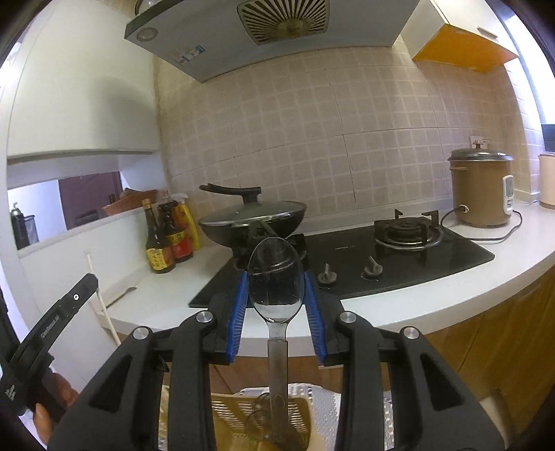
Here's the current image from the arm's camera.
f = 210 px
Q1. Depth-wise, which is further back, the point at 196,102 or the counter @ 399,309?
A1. The point at 196,102.

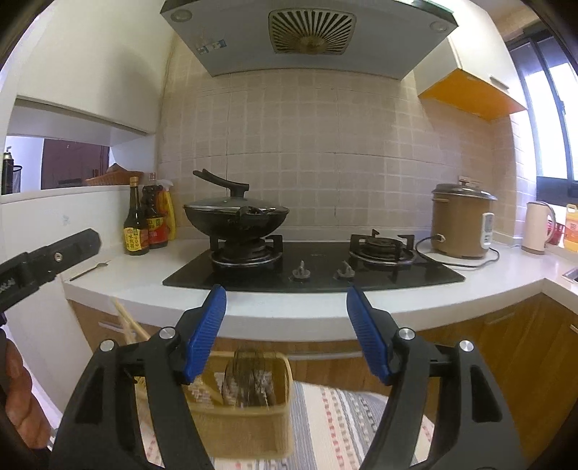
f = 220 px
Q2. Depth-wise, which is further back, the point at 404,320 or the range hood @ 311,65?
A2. The range hood @ 311,65.

